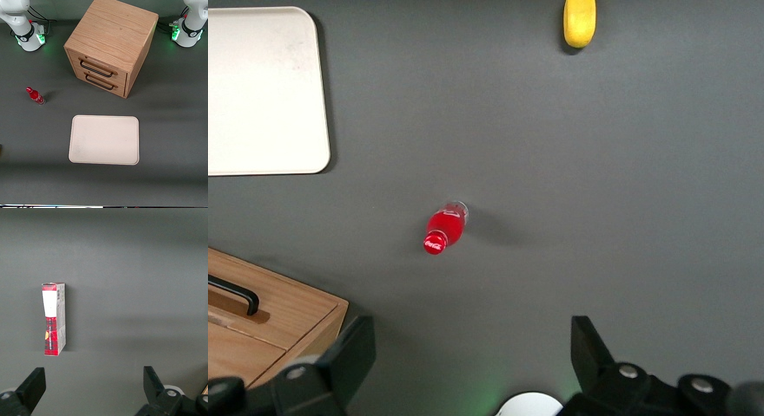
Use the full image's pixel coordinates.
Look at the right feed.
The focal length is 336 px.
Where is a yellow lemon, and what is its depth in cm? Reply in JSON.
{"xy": [580, 23], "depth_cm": 47.6}
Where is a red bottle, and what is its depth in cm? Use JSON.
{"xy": [445, 229], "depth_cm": 47.7}
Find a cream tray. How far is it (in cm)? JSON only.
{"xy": [260, 91], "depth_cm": 57.0}
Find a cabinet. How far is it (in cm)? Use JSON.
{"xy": [286, 316], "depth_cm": 54.9}
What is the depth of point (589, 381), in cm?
10.9
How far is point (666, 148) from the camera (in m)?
0.577
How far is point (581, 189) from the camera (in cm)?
59.6
